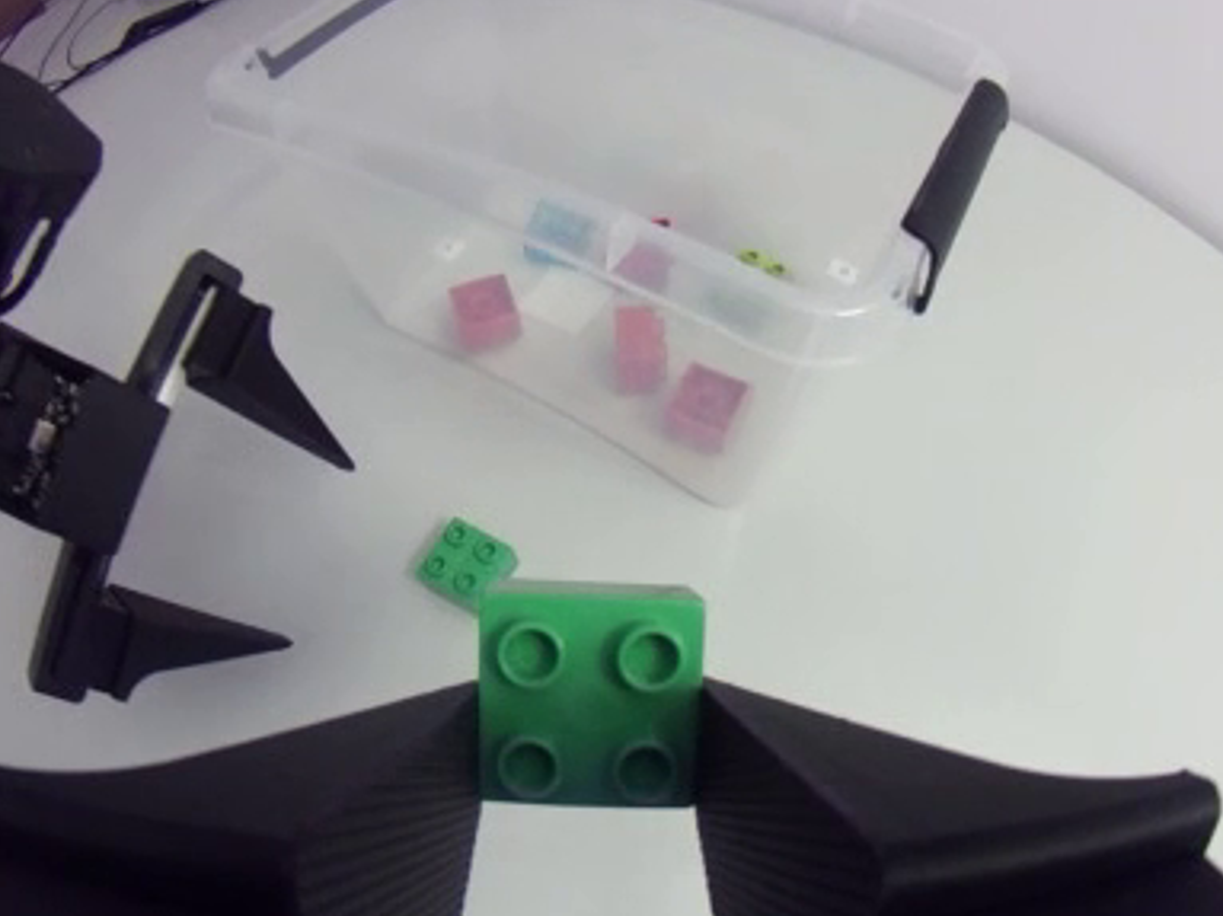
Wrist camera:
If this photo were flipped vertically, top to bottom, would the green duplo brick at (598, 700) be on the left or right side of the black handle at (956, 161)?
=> left
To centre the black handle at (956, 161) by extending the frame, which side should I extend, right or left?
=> right
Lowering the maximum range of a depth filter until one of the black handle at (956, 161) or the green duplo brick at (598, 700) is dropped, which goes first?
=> the black handle
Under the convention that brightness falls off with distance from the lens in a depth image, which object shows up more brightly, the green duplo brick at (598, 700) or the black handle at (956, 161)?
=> the green duplo brick
